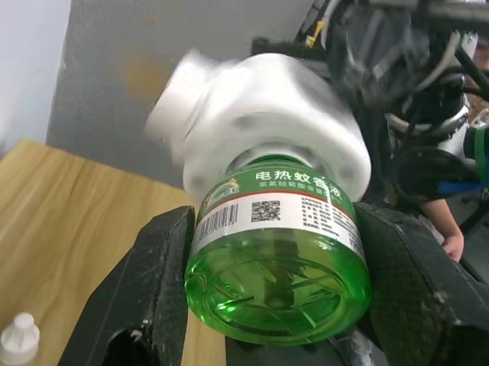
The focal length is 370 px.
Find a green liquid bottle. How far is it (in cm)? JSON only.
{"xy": [276, 264], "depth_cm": 7.4}
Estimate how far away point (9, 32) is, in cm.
39.5
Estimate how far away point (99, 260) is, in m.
0.386
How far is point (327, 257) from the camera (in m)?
0.073
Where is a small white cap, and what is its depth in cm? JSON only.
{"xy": [18, 338], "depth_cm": 26.7}
